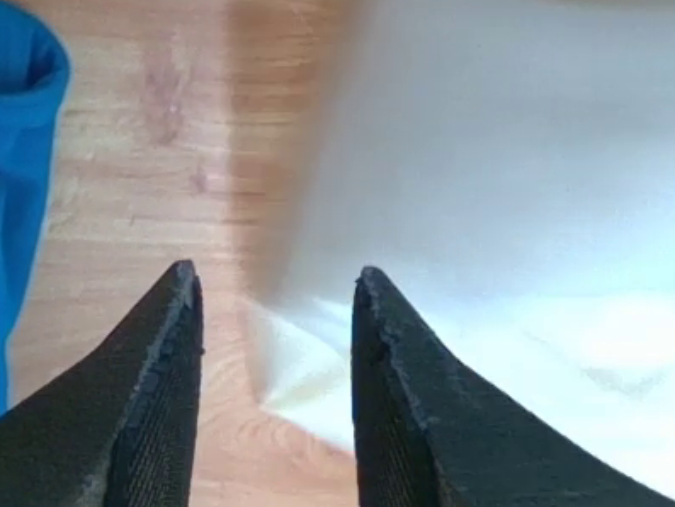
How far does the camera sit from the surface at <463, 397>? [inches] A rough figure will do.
Maybe 4 inches.
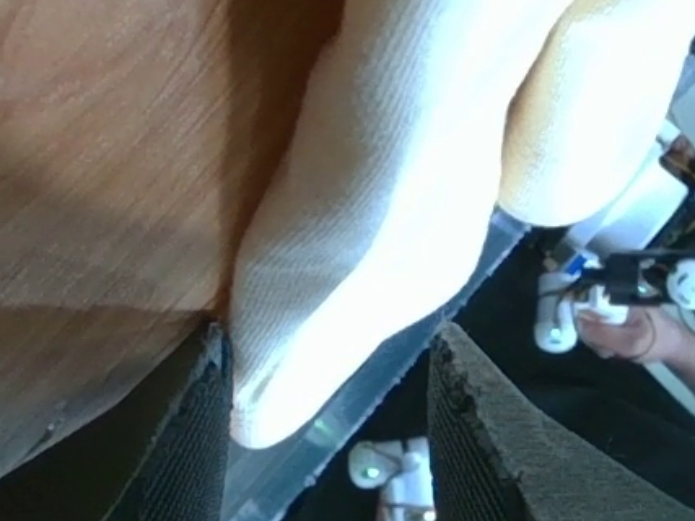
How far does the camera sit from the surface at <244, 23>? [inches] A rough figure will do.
Maybe 3 inches.
